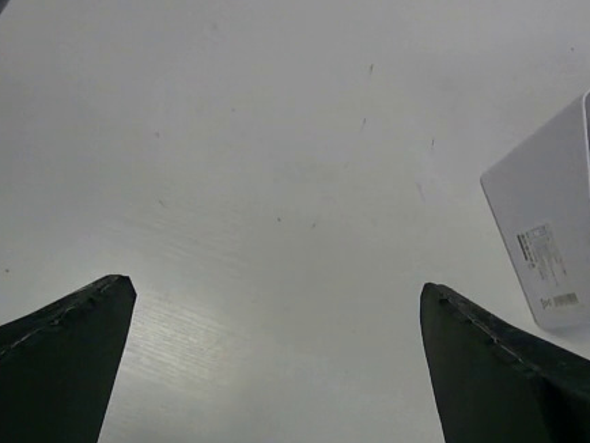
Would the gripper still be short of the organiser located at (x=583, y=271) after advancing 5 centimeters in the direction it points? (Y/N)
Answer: Y
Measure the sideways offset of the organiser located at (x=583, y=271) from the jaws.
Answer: Right 20.7 centimeters
